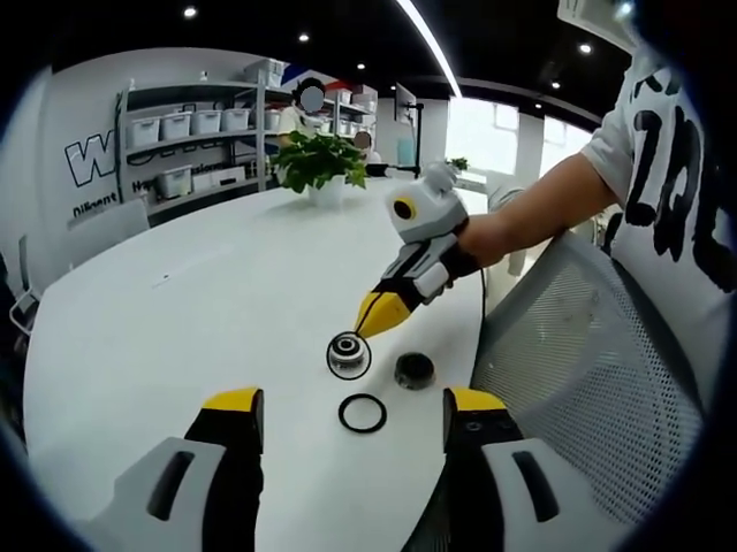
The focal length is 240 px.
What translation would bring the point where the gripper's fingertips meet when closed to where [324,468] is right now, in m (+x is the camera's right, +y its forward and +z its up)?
(-0.036, 0.044, -0.102)

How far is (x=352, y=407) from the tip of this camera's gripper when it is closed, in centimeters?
12.4

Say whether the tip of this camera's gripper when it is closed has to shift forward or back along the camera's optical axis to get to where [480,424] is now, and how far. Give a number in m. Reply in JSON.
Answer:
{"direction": "back", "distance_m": 0.043}

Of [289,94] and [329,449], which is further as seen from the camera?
[289,94]

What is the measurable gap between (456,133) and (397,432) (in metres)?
5.749

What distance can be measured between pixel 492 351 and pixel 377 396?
0.191 meters

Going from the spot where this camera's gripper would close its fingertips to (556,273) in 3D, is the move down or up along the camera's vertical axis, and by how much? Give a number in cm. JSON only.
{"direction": "up", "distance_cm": 6.7}

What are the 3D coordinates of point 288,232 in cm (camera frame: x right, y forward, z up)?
(-20.7, 64.6, 13.0)

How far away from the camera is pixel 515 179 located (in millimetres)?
4184

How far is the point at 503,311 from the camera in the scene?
0.323m

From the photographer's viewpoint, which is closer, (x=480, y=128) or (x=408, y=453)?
(x=408, y=453)

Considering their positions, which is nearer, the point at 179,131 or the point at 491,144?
the point at 179,131

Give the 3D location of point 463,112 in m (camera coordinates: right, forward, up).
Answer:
(2.216, 4.116, 3.705)

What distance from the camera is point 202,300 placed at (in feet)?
1.162

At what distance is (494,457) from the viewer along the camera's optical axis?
5.0cm

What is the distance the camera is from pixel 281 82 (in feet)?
8.339

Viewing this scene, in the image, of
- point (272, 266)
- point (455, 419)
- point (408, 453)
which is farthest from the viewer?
point (272, 266)

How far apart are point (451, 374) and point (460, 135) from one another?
5648 mm

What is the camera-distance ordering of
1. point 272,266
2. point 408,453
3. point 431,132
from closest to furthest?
point 408,453 < point 272,266 < point 431,132

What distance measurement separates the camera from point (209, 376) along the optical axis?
228 millimetres

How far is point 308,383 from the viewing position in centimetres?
24.1

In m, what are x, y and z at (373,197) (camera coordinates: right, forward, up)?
(0.049, 1.099, 0.387)

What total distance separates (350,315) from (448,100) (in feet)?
19.400

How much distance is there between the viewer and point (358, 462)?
0.546ft

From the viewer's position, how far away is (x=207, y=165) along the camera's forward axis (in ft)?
7.261

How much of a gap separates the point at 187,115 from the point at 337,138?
5.686 feet

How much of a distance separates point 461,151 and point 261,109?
424.2cm
